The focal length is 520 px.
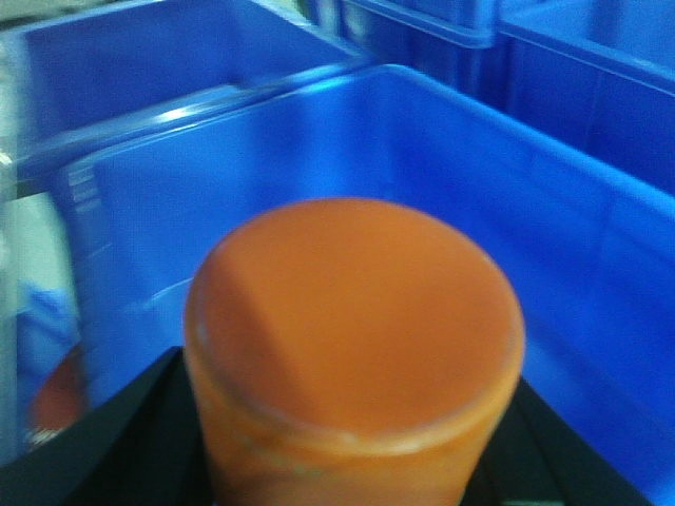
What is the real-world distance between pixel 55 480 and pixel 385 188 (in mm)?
500

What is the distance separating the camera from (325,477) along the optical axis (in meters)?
0.064

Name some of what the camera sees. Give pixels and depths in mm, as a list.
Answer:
- open blue bin (592,241): 342 mm
- orange cylinder (354,336): 71 mm

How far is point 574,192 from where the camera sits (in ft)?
1.116

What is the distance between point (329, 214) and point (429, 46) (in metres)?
0.587

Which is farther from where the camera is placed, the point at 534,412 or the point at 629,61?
the point at 629,61

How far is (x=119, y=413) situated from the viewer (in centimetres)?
8.2

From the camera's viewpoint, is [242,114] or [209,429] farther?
[242,114]

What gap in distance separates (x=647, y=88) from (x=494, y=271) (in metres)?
0.436

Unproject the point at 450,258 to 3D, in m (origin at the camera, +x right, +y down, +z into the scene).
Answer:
(0.020, 0.005, 0.082)

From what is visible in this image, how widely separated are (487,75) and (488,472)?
1.856ft

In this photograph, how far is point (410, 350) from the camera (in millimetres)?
69

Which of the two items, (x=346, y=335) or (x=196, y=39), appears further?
(x=196, y=39)

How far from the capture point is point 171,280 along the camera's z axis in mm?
491

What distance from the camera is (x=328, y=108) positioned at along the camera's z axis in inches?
19.72

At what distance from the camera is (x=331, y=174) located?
53.5 centimetres

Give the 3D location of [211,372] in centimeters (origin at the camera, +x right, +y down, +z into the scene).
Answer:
(-1.5, 1.9, 6.9)

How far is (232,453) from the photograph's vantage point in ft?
0.236
